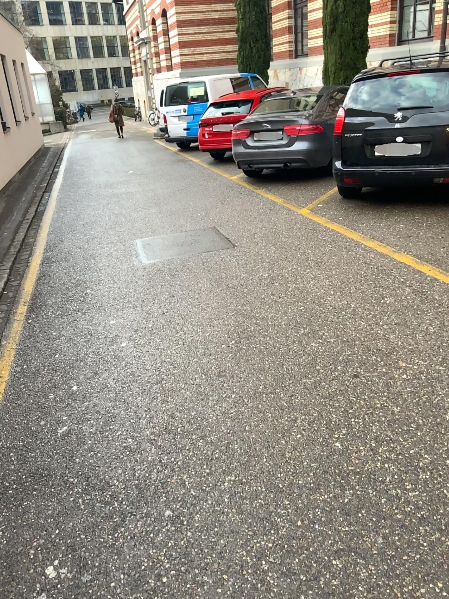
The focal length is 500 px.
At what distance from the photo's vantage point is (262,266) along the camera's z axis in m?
4.52

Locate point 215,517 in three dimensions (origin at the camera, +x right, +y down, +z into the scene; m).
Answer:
(-0.03, 0.88, 1.95)

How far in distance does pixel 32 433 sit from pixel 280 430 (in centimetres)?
129

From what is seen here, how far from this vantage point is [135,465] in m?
2.27

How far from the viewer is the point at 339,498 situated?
1960 millimetres

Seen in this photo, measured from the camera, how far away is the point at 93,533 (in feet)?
6.37

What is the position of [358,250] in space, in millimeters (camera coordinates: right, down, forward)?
(1252, -397, 4637)

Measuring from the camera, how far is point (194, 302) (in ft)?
13.0

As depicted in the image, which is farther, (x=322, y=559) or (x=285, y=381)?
(x=285, y=381)

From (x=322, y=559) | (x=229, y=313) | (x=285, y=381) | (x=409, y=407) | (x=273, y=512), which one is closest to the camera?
(x=322, y=559)

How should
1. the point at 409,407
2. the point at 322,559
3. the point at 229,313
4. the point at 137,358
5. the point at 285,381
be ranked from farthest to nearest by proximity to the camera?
the point at 229,313, the point at 137,358, the point at 285,381, the point at 409,407, the point at 322,559

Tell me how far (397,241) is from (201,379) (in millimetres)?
2794

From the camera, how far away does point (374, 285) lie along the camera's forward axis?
3.88 metres

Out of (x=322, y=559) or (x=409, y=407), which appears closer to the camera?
(x=322, y=559)

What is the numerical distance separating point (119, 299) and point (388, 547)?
2.94 meters

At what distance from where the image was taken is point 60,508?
2086 millimetres

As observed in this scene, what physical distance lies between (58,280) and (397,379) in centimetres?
325

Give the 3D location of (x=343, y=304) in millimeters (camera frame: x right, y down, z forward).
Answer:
(881, 82, 3645)

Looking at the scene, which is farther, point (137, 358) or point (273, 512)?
point (137, 358)

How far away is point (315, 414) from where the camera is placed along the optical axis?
8.13 feet

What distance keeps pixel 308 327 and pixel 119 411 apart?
1.39 m

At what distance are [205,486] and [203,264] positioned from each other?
9.38 feet

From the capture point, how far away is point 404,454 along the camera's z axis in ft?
7.04
